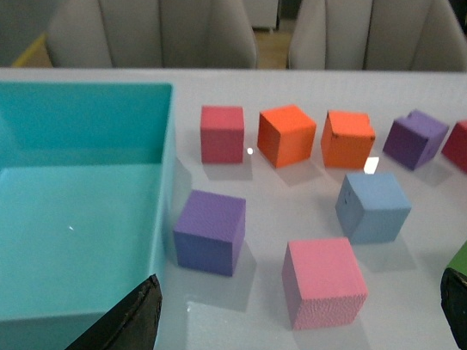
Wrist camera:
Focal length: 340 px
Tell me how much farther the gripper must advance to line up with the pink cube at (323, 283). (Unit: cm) 13.9 centimetres along the approach axis.
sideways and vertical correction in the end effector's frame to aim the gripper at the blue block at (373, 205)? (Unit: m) Shift 0.113 metres right and 0.118 metres down.
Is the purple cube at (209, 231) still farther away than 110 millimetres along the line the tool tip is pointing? Yes
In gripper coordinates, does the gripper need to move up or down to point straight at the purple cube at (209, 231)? Shift down.
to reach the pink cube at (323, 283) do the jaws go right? Yes
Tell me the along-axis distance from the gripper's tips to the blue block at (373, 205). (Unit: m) Still 0.236 metres.
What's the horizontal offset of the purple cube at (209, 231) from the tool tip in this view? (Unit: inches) Should be 2.2 inches left.
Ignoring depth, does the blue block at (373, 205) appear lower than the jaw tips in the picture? No.
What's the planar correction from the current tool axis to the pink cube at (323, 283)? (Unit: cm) It's 4.6 centimetres right and 13.7 centimetres down.
